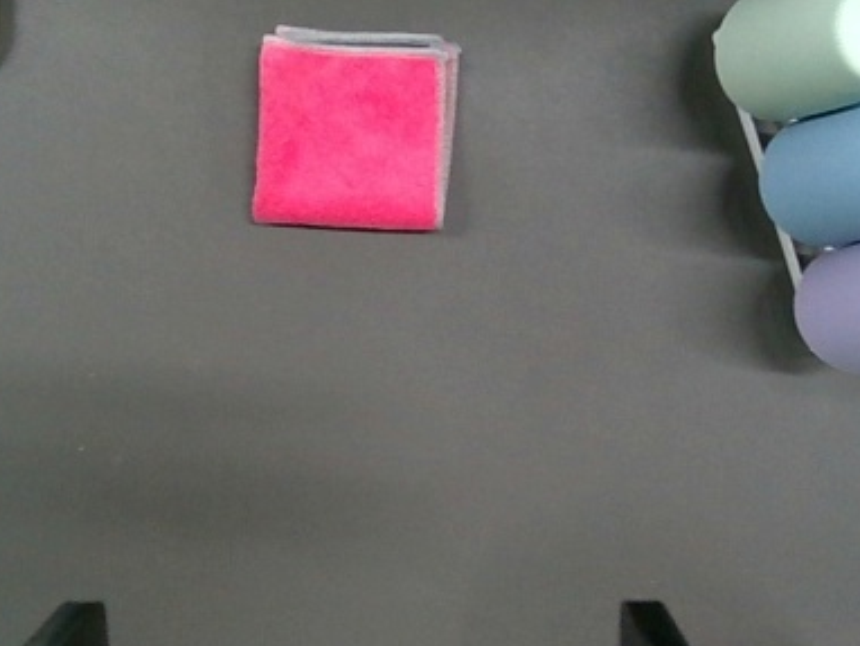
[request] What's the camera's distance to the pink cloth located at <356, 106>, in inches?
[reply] 21 inches or so.
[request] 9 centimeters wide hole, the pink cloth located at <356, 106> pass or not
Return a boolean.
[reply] False
